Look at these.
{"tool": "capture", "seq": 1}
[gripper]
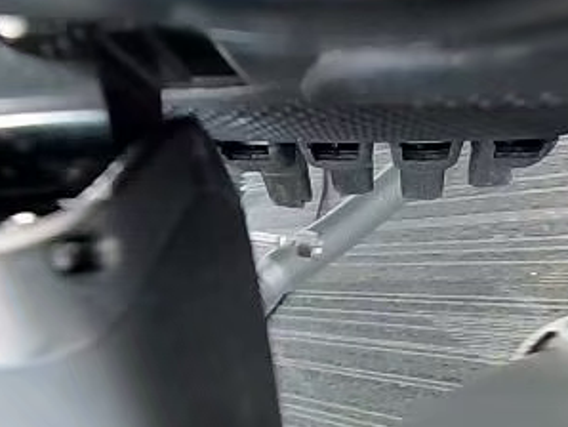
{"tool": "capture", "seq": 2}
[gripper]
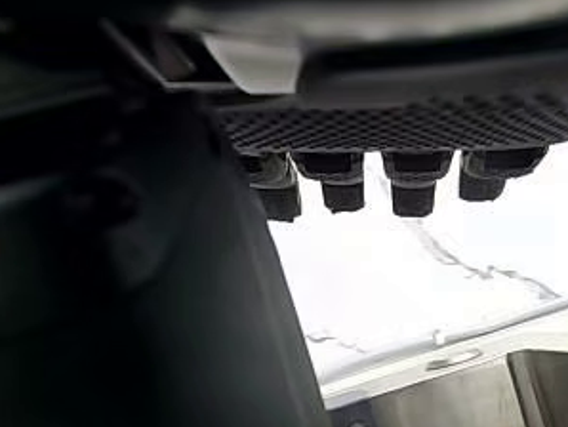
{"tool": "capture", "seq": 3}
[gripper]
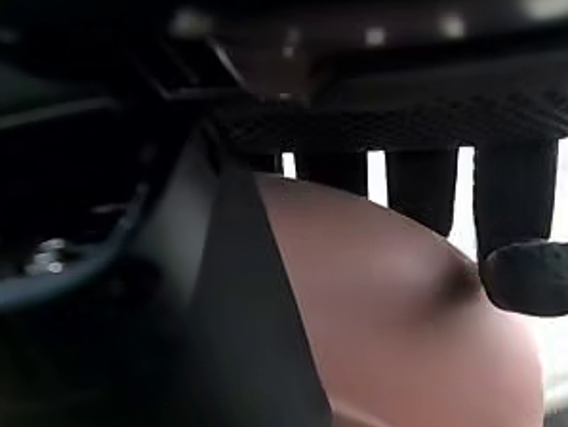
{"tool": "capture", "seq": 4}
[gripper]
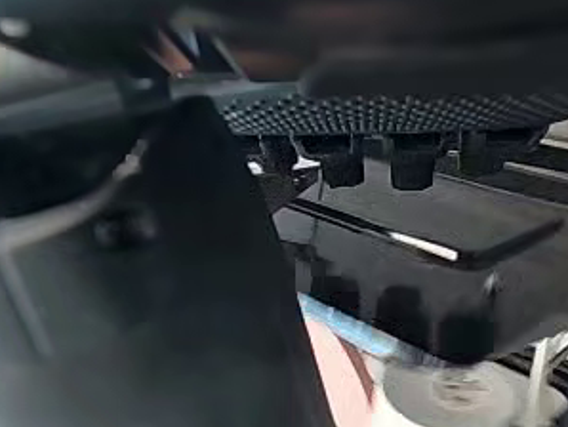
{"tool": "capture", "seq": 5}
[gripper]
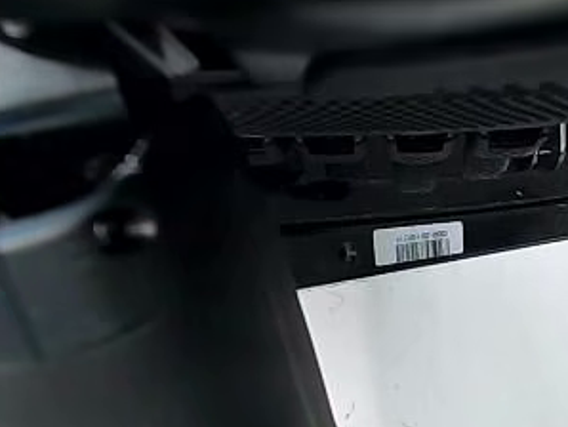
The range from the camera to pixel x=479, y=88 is 6.1cm.
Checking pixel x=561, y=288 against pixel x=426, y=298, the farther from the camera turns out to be pixel x=561, y=288.
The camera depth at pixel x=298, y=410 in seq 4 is 6.4cm.
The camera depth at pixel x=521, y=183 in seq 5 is 27.5cm.
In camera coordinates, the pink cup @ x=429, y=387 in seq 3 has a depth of 10.2cm.
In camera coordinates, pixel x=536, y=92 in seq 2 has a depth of 6.5cm.
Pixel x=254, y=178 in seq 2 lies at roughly 10.8cm from the camera.
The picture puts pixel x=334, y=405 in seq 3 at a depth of 9.5cm.
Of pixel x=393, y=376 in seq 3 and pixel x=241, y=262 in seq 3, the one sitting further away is pixel x=393, y=376 in seq 3.
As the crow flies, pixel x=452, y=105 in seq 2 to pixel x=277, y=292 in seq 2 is 3.3cm.
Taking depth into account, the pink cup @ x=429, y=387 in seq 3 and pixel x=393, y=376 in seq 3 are 0.8cm apart.
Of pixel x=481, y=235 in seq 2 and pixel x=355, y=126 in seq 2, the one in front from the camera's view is pixel x=355, y=126 in seq 2.
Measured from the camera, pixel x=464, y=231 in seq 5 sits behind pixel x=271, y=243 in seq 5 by 17.9cm.
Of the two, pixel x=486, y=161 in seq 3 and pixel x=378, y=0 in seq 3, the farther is pixel x=486, y=161 in seq 3.
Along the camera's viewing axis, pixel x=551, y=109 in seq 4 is 6.9cm out.
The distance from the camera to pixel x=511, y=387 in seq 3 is 10.8cm.
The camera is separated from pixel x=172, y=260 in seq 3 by 5.6cm.
